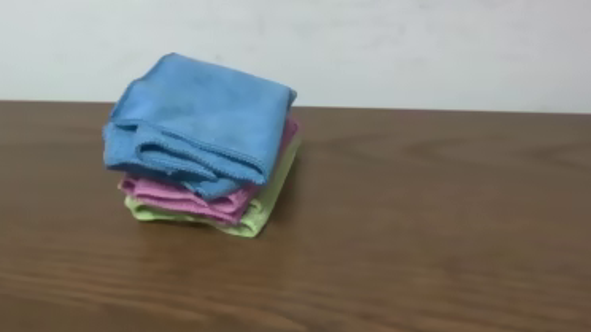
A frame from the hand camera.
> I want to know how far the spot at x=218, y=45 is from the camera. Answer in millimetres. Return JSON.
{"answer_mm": 643}
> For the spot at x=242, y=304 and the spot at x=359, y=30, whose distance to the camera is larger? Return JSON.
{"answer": "spot at x=359, y=30"}
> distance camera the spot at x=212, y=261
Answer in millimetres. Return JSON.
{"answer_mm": 378}
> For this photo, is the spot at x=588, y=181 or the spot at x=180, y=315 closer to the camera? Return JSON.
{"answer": "spot at x=180, y=315"}
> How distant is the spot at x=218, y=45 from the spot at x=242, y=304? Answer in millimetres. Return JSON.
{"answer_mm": 393}
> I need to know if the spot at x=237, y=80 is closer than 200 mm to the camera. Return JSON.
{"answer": false}
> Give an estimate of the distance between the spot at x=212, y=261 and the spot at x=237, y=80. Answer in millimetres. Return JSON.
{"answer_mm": 158}
